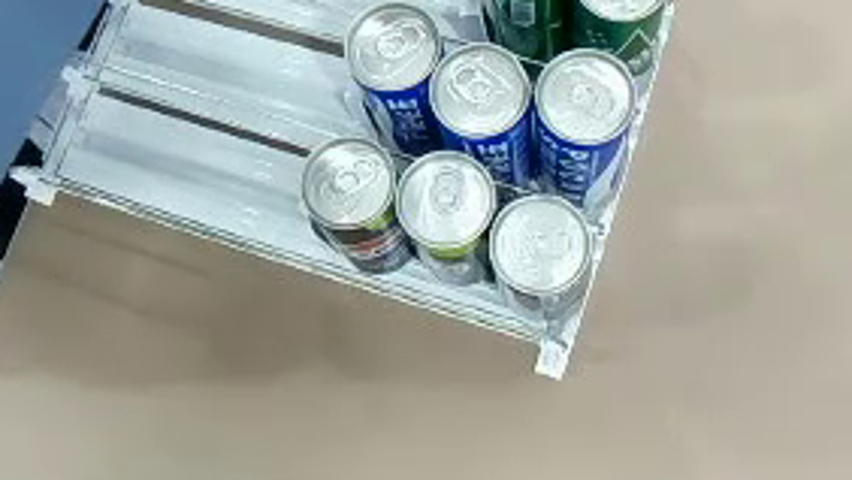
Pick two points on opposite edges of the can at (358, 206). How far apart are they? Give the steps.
Actual size ~ 4.6 cm
Edges: (309, 216), (395, 199)
Size in pixels = sqrt((395 - 309)**2 + (216 - 199)**2) = 88 px
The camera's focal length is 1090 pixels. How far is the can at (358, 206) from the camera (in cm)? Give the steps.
Distance from the camera = focal length * actual size / size in pixels = 1090 * 4.6 / 88 = 57.0 cm
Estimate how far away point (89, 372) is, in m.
0.691
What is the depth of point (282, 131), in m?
0.708
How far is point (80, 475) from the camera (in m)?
0.673
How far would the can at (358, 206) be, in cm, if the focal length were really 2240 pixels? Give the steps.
Distance from the camera = focal length * actual size / size in pixels = 2240 * 4.6 / 88 = 117.1 cm
